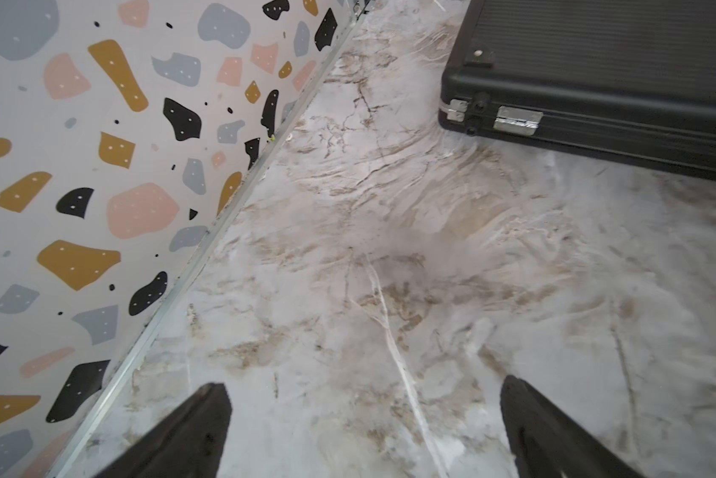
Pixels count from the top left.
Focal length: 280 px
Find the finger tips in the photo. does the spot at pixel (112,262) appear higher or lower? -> higher
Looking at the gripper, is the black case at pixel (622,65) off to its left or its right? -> right
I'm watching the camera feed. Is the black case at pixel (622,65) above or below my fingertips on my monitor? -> above
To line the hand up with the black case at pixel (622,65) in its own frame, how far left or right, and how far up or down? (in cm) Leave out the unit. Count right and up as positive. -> 18.6, 9.6
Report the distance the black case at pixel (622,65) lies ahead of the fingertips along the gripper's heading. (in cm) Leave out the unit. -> 17.3
